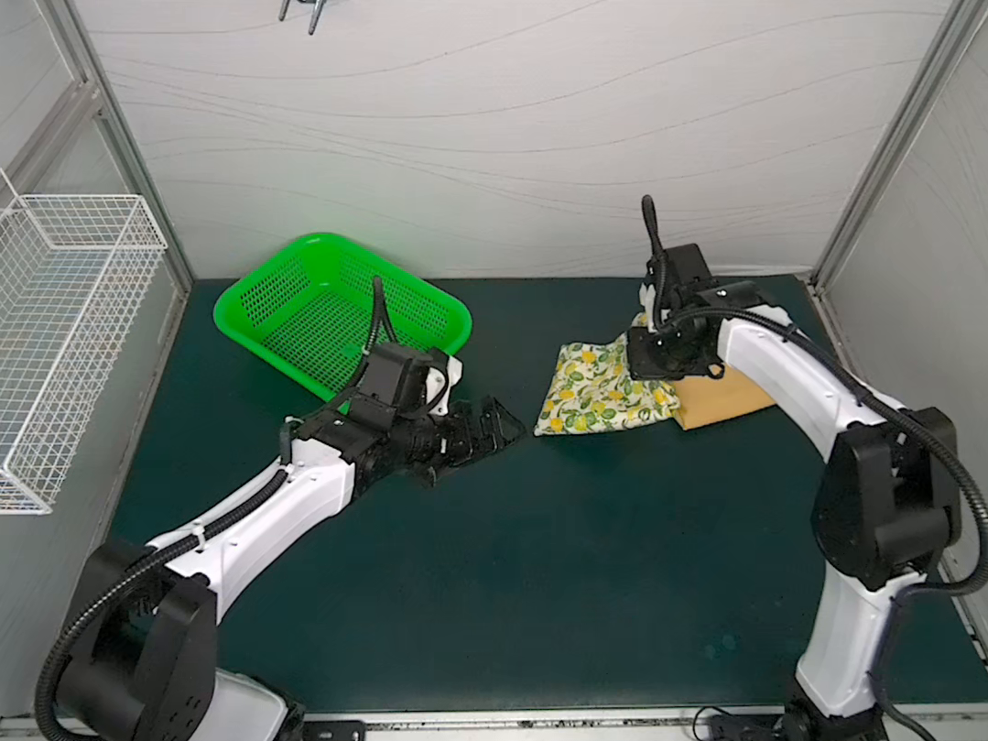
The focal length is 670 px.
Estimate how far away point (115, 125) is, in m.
0.995
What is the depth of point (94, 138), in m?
0.993
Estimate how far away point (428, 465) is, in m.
0.741
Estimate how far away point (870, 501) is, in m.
0.511
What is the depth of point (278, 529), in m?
0.518
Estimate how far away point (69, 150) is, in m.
0.873
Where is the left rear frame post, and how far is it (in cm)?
(64, 23), 87.5 cm
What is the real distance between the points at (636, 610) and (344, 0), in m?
0.875
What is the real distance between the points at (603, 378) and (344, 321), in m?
0.461
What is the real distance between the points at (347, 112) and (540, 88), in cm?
29.2
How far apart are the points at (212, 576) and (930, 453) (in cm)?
53.9
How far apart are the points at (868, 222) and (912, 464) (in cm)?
72.9
